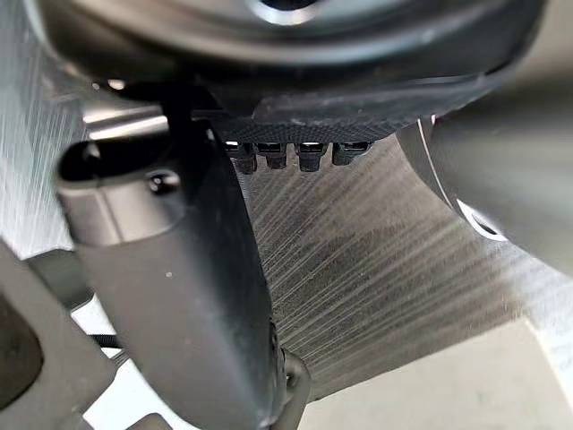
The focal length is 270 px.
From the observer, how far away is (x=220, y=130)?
0.226 ft

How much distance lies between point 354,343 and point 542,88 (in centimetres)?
87.5

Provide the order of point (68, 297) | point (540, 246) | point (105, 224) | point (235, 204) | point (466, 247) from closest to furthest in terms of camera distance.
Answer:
point (105, 224) < point (235, 204) < point (540, 246) < point (68, 297) < point (466, 247)

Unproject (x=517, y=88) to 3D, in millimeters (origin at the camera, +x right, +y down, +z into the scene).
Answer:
(106, -62, 128)

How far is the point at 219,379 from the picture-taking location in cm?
6.1

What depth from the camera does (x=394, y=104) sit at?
5.7cm

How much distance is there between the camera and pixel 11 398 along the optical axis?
0.377ft

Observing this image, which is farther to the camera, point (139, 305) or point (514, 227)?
point (514, 227)

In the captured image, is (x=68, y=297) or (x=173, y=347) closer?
(x=173, y=347)

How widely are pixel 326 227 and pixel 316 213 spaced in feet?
0.156

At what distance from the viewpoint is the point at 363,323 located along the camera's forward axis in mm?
828

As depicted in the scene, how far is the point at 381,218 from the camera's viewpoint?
70.8cm

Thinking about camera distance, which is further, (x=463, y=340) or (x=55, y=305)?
(x=463, y=340)

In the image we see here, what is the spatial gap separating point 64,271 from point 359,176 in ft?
2.031

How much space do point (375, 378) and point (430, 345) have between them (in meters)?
0.215

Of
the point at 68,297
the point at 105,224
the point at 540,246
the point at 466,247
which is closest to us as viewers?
the point at 105,224

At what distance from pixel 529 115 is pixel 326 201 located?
0.627 metres

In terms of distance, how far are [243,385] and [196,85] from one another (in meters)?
0.066

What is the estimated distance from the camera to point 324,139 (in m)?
0.085

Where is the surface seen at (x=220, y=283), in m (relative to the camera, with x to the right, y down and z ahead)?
(-0.014, 0.013, 0.055)

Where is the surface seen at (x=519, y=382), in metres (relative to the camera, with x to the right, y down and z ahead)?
(0.442, 0.319, 0.524)

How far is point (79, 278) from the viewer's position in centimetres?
20.3

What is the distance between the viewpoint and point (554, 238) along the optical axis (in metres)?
0.134
